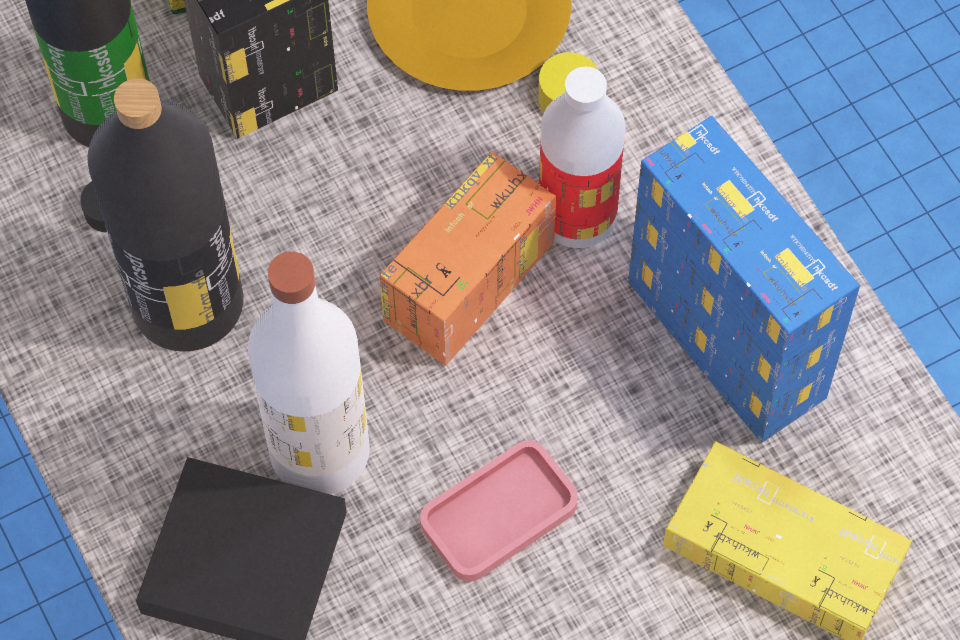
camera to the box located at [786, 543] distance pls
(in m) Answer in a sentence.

It's about 1.85 metres away.

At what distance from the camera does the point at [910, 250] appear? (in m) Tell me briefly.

Approximately 2.78 metres.

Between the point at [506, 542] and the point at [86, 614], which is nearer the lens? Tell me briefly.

The point at [506, 542].

